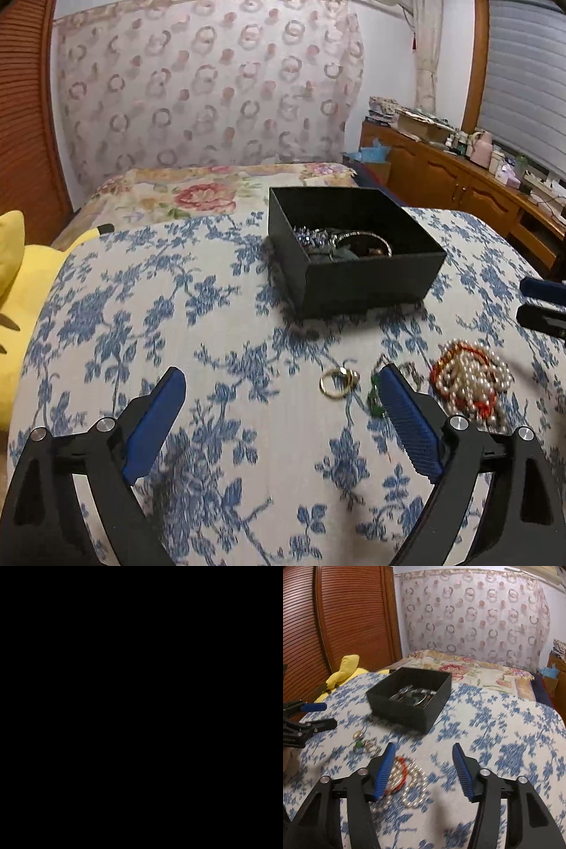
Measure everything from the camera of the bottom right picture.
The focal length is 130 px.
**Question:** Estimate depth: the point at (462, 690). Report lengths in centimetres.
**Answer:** ~31.8 centimetres

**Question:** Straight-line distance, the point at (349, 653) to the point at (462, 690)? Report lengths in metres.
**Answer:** ~0.935 metres

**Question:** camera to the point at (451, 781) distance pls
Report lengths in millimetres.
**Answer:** ~152 millimetres

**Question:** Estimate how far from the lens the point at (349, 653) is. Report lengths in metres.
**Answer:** ~0.852 metres

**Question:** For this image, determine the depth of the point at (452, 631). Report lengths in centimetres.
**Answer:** ~177.8 centimetres

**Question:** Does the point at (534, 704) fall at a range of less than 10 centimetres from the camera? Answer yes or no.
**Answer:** No

